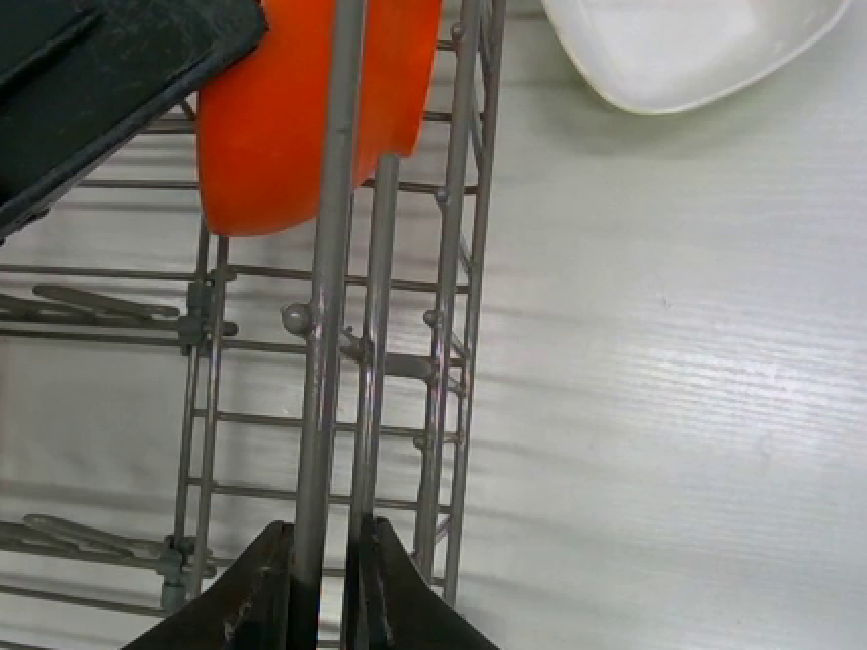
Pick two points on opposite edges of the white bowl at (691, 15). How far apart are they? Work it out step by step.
Real size: about 9.8 cm
Edges: (554, 29), (831, 29)
Apparent size = 831 - 554 = 277 px
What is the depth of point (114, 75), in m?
0.178
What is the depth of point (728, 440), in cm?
33.0
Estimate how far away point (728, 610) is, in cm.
33.1
